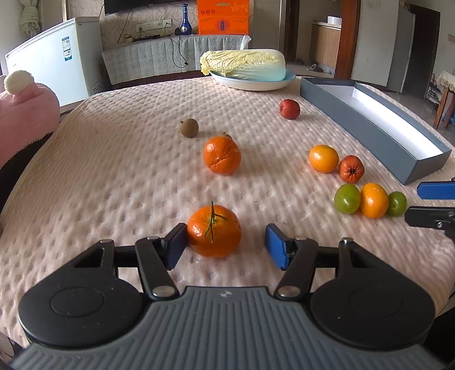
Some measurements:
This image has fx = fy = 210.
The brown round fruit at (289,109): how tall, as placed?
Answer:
Approx. 2.9 cm
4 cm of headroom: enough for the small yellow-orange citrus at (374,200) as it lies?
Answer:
Yes
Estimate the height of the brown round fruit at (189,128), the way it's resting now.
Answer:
Approx. 2.0 cm
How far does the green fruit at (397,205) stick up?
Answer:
Approx. 2.5 cm
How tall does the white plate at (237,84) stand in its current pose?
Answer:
Approx. 3.5 cm
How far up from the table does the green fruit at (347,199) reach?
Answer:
Approx. 2.4 cm
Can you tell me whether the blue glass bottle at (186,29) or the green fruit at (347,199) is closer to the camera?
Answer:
The green fruit
